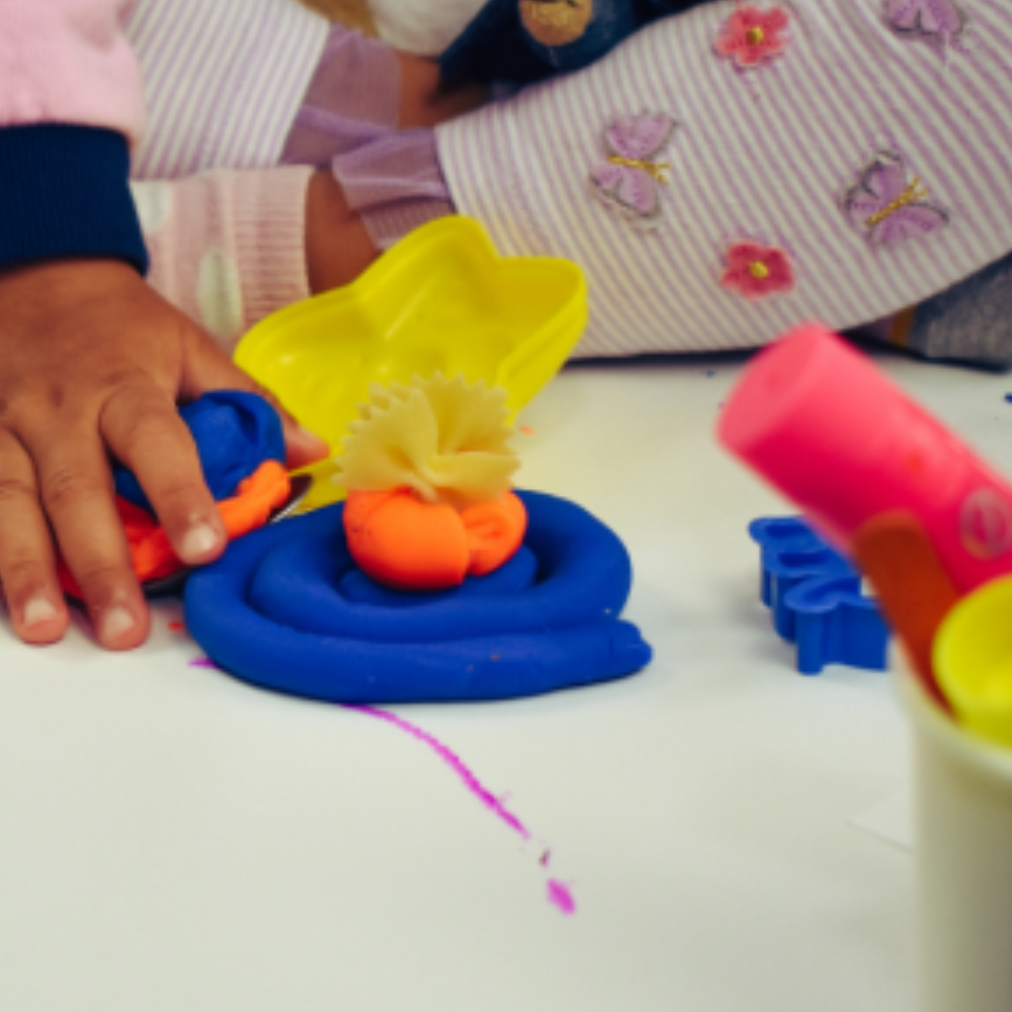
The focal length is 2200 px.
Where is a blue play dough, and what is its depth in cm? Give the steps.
Location: (418, 639)
Edges: (187, 618), (632, 625)
Size in pixels = √((632 − 187)² + (625 − 618)²) = 445 px
Real size ≈ 8.9 cm
Distance = focal length × real size ÷ size in pixels = 2200 × 8.9 ÷ 445 = 44.0 cm
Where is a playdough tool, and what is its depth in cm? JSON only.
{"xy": [222, 456], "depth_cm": 48.6}
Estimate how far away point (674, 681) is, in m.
0.437
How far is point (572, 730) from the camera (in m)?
0.421
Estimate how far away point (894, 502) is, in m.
0.288
